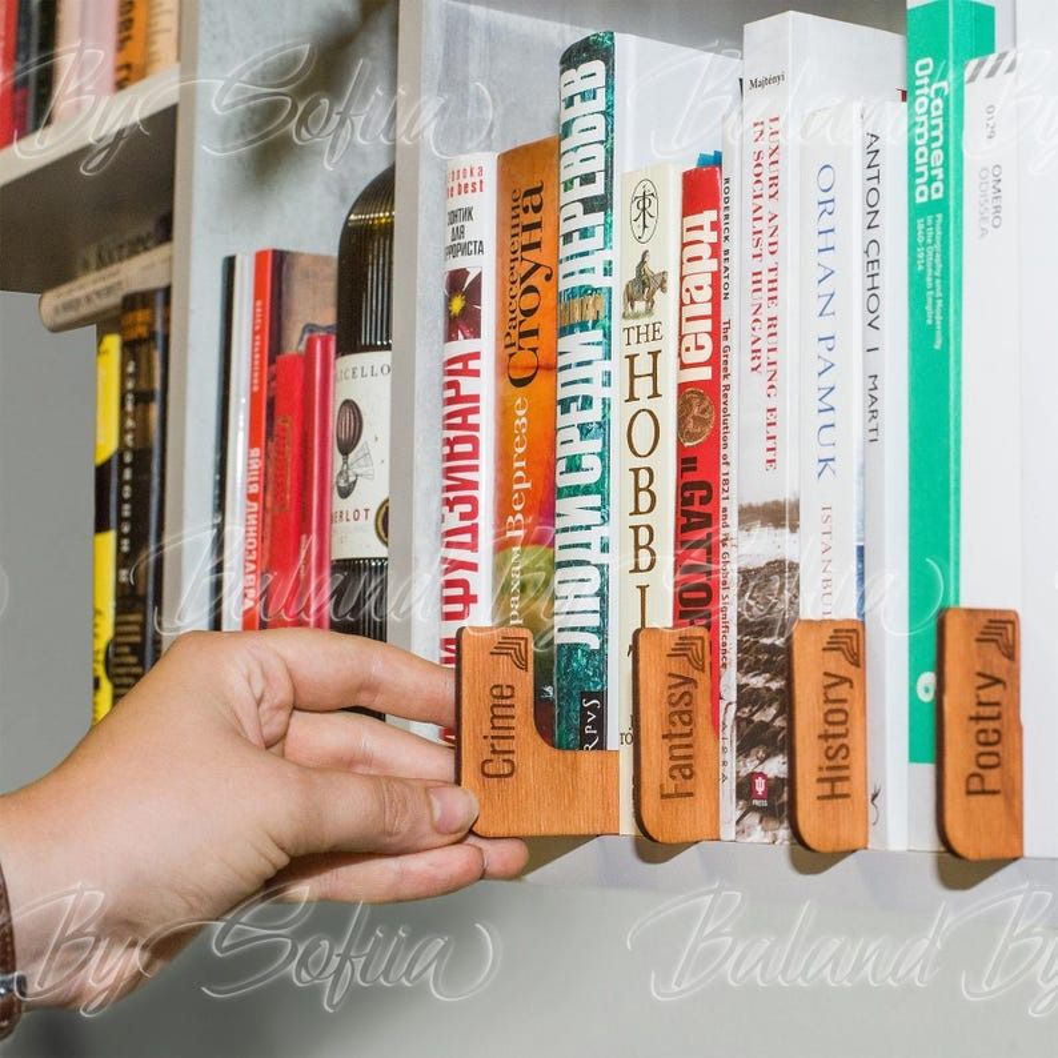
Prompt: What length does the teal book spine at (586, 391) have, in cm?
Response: about 22.5 cm

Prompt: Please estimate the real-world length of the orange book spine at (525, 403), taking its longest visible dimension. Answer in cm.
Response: about 19.4 cm

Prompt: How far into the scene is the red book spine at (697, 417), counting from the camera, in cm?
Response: about 67.8 cm

